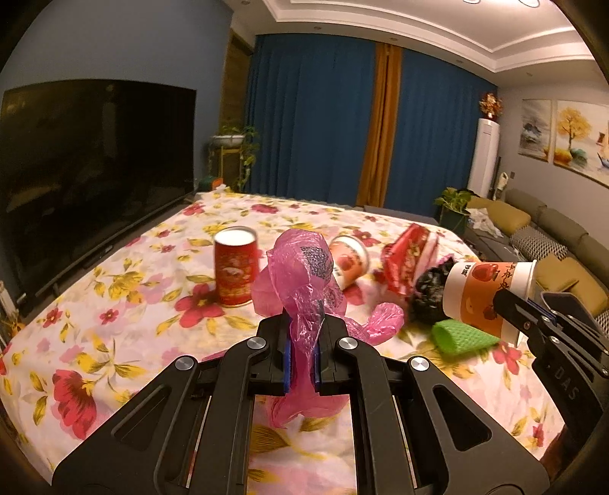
### To swap the places of the red snack wrapper and the red cup, which way in the image must the red cup move, right or left?
right

### With the camera turned upside down around its lens axis, which side of the red cup would the red snack wrapper be on, right or left?
left

### If I flick the black bag at <429, 296> sideways toward whichever left-or-right border of the image is closest, does it go left or right?
right

### Does the left half of the photo contain more or less of the black bag at <429, 296> than the right half?
less

